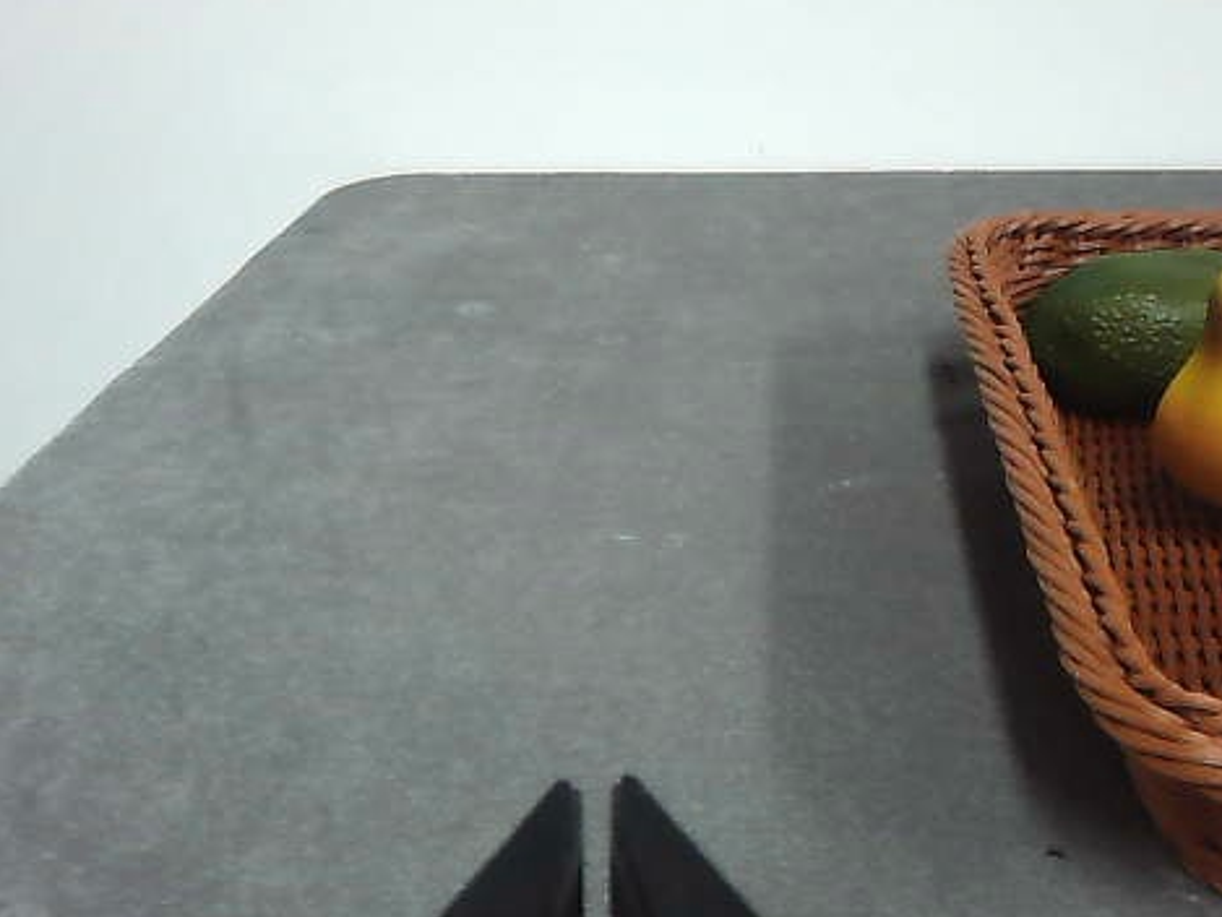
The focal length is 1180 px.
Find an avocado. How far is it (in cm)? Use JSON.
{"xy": [1129, 319], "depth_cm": 38.2}
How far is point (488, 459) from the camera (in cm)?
42.9
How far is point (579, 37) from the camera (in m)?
0.68
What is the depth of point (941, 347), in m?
0.49
